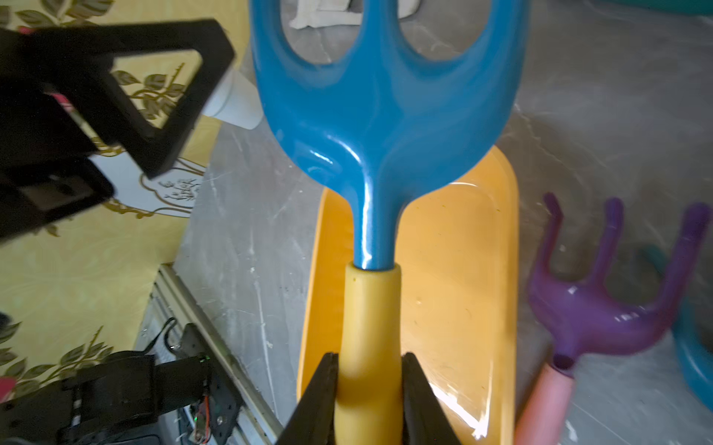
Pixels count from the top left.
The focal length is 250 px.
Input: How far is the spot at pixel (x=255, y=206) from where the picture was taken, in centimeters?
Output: Its depth is about 41.5 centimeters.
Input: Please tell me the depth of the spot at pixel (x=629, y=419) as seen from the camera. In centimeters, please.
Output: That's 15.7 centimeters.
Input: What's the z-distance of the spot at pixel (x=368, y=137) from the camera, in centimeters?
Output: That's 6.6 centimeters.
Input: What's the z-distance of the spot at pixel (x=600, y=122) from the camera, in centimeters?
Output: I'd estimate 18.8 centimeters.
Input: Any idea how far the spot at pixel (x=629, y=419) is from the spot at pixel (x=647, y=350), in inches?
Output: Around 1.7 inches.
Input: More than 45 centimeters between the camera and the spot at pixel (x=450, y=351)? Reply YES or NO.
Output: NO
